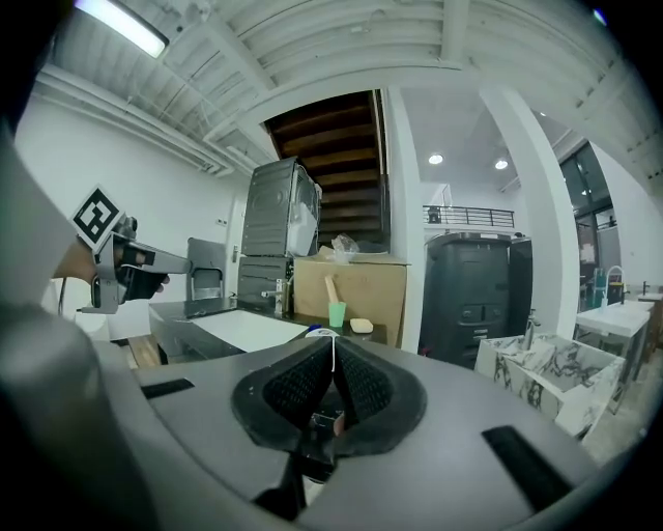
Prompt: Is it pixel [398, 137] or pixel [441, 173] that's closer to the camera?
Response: pixel [398, 137]

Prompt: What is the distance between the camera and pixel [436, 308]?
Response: 878 mm

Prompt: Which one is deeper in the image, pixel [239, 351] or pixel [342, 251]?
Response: pixel [342, 251]

